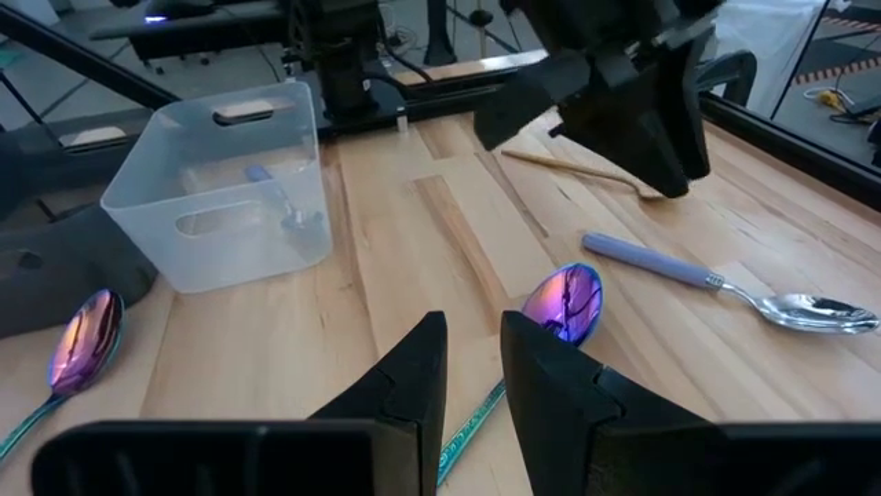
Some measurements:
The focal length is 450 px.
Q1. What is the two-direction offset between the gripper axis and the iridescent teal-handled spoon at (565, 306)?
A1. right: 6.2 centimeters, then down: 6.5 centimeters

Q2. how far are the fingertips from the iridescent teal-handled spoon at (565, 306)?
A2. 16.1 centimeters

